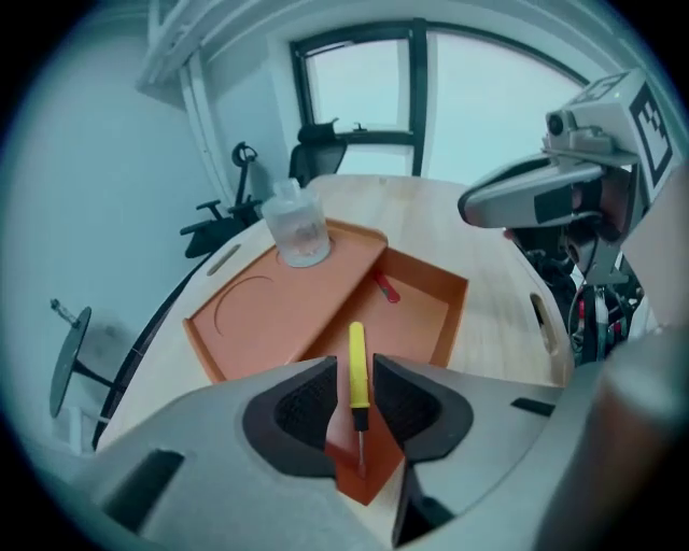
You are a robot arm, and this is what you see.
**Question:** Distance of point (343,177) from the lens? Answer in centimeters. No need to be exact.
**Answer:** Somewhere near 71 centimeters.

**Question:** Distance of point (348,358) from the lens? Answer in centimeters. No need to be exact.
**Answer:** Somewhere near 18 centimeters.

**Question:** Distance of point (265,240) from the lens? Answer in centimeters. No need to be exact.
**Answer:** Somewhere near 37 centimeters.

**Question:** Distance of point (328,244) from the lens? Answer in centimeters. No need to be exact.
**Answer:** Somewhere near 20 centimeters.

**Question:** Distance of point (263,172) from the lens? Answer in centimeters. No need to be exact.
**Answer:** Somewhere near 118 centimeters.

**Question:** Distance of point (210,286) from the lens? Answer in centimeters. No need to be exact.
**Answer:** Somewhere near 28 centimeters.

